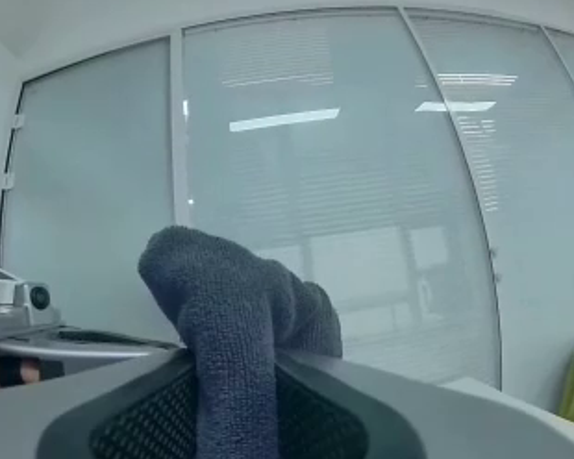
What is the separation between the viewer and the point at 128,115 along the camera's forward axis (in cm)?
97.5

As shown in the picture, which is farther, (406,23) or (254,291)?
(406,23)

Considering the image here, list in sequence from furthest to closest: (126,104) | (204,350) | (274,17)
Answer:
(274,17)
(126,104)
(204,350)

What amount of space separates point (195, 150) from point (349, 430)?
1034 millimetres

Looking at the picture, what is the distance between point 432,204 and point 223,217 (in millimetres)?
740

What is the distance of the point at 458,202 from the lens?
97.9 cm

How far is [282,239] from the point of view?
3.085 feet

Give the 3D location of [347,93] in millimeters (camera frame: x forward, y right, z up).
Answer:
(1032, 249, 524)

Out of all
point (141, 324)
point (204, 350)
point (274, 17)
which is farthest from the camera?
point (274, 17)

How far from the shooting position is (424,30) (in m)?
1.125

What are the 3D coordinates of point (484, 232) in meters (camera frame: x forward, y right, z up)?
(0.966, 0.726, -0.019)

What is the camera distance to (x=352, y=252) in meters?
0.944

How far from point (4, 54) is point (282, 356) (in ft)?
6.216

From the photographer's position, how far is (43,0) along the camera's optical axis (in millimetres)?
1054

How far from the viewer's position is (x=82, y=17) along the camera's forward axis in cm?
103.7

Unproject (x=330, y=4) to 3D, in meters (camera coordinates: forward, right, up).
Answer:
(1.080, 0.243, 1.021)

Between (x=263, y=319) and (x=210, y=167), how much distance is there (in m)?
0.944

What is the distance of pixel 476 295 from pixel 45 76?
7.147ft

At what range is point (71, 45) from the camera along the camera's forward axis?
1.008m

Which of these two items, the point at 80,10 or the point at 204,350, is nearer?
the point at 204,350

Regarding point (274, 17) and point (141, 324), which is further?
point (274, 17)

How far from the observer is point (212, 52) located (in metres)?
1.043

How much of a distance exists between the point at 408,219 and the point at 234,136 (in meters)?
0.687
